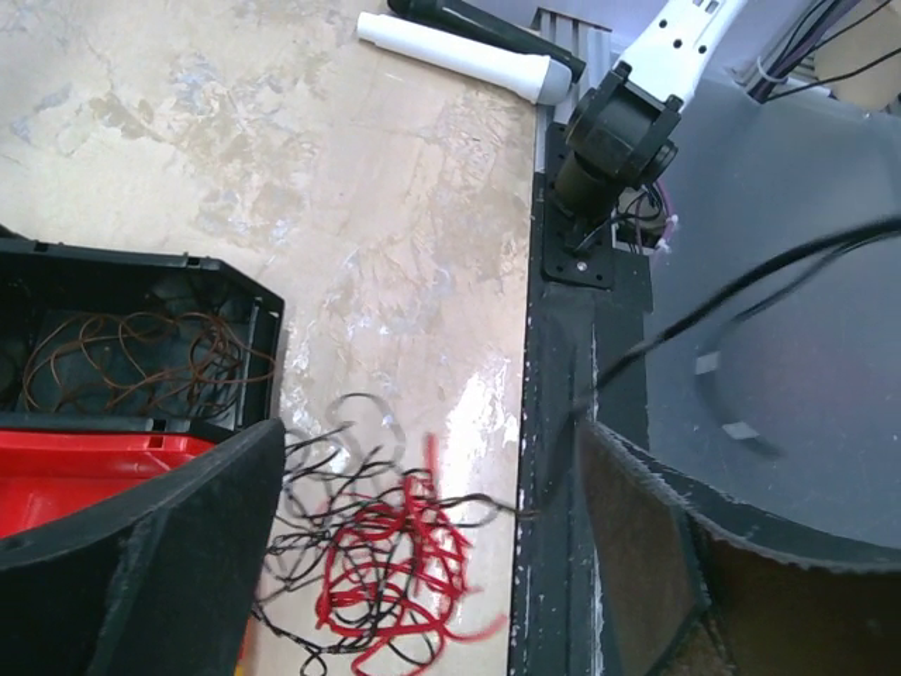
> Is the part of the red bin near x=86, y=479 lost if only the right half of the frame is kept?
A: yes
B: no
A
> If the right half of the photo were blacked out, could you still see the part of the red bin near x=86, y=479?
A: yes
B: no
A
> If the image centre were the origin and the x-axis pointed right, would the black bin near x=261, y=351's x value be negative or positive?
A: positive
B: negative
B
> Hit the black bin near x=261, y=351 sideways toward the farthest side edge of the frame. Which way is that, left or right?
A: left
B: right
B
